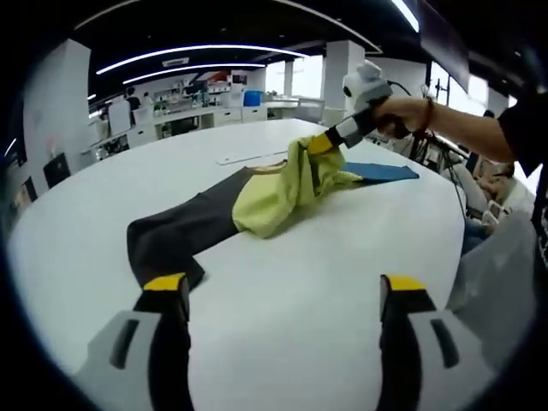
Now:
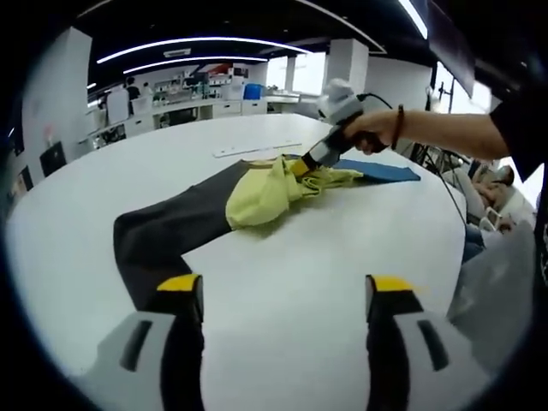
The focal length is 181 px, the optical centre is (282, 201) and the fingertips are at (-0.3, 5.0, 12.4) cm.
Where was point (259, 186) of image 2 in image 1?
[264, 190]
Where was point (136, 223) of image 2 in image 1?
[148, 228]
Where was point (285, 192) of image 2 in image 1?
[292, 193]
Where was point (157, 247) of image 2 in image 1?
[169, 249]
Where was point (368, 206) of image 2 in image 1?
[369, 207]
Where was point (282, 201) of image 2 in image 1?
[289, 203]
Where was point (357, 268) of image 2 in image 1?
[363, 268]
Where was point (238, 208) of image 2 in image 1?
[244, 212]
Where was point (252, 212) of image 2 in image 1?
[258, 215]
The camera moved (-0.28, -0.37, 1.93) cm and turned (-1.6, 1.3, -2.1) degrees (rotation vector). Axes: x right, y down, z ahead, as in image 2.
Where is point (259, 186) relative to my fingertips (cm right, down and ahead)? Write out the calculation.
Same point in image 1: (264, 190)
Lens distortion: small
Corrected for the turn = (264, 190) rotated by (1.6, -1.3, 2.1) degrees = (260, 184)
Parallax in y = 184 - 186 = -2 px, too small to triangulate
Estimated depth ≈ 33.9 cm
Right of the camera = (x - centre x) · depth / focal length = (259 - 282) · 33.9 / 181 = -4.3 cm
Down from the camera = (y - centre y) · depth / focal length = (186 - 201) · 33.9 / 181 = -2.8 cm
Offset = (right, down, depth) - fingertips = (-4.3, -2.8, 33.9) - (-0.3, 5.0, 12.4) = (-4.0, -7.8, 21.5) cm
Is that point where the fingertips would close? no
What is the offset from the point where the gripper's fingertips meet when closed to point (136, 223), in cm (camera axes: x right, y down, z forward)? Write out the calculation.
Same point in image 1: (148, 228)
Lens distortion: too large to triangulate
Estimated depth ≈ 20.5 cm
Right of the camera ≈ -21.9 cm
Down from the camera ≈ 3.3 cm
Offset = (right, down, depth) - fingertips = (-21.9, 3.3, 20.5) - (-0.3, 5.0, 12.4) = (-21.6, -1.7, 8.1) cm
Is that point where the fingertips would close? no
